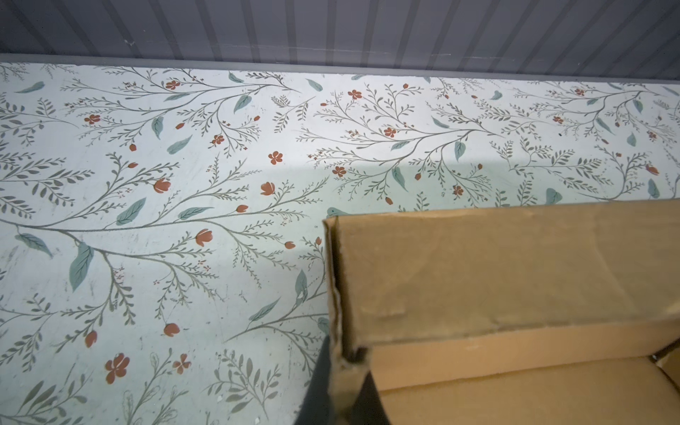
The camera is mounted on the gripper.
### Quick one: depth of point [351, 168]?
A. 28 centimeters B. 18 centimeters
A

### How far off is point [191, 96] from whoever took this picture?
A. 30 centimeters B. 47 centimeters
A

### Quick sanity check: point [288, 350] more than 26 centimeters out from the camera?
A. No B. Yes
A

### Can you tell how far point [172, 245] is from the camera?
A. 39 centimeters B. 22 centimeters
B

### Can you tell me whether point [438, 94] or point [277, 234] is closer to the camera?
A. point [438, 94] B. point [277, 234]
B

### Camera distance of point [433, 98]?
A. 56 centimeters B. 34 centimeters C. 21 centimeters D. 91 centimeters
B

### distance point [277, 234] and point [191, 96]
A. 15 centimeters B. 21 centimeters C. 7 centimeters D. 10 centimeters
B

